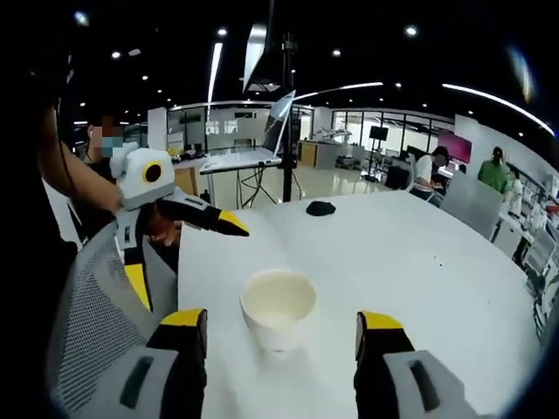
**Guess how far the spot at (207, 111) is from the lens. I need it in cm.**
I'd say 489.3 cm.

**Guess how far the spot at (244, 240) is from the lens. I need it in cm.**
I'd say 45.0 cm.

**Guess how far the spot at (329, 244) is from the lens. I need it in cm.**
I'd say 44.3 cm.

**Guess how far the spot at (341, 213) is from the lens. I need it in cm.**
I'd say 60.8 cm.

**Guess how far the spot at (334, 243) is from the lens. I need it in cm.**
I'd say 44.7 cm.

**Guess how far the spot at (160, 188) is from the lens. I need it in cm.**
I'd say 19.9 cm.

